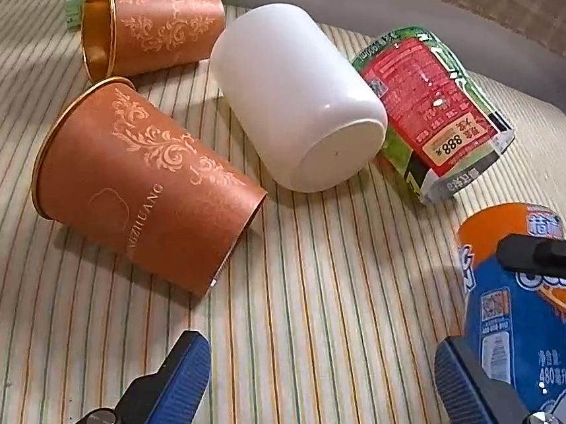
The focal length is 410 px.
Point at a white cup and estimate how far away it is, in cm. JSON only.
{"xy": [315, 124], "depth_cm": 18.3}
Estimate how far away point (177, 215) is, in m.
0.140
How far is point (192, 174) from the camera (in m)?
0.145
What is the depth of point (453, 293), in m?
0.235
